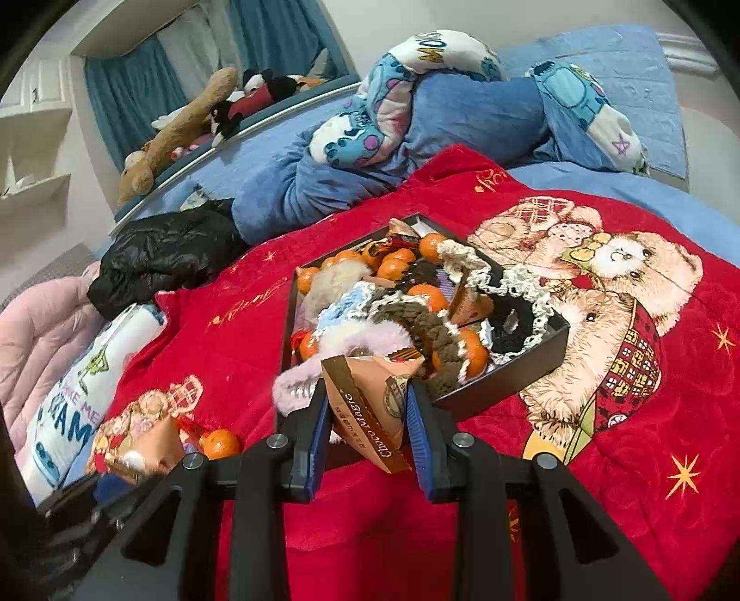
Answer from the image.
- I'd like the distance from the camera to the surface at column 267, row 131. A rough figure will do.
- 41 in
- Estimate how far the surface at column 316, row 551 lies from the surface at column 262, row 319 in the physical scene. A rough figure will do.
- 14 in
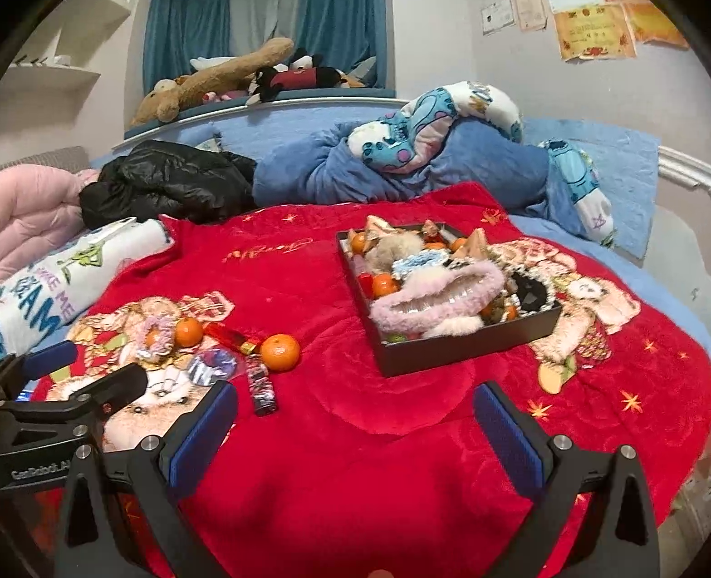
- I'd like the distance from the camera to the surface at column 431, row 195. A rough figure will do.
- 30 in
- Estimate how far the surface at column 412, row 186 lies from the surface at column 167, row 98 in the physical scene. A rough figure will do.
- 51 in
